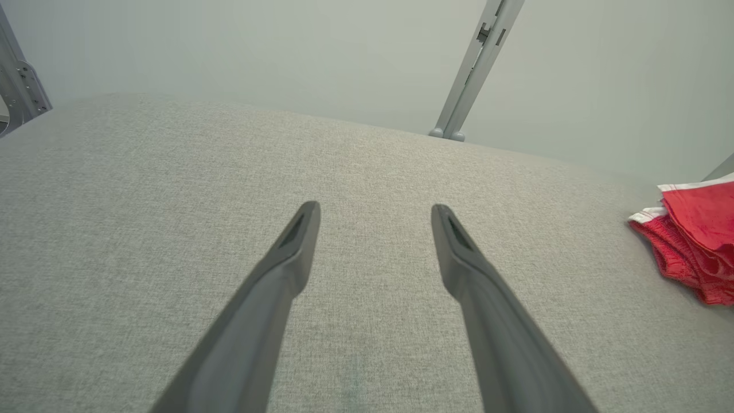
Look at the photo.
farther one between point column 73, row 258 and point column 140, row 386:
point column 73, row 258
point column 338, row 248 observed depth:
219 mm
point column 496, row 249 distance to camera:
253 mm
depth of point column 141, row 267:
178 mm
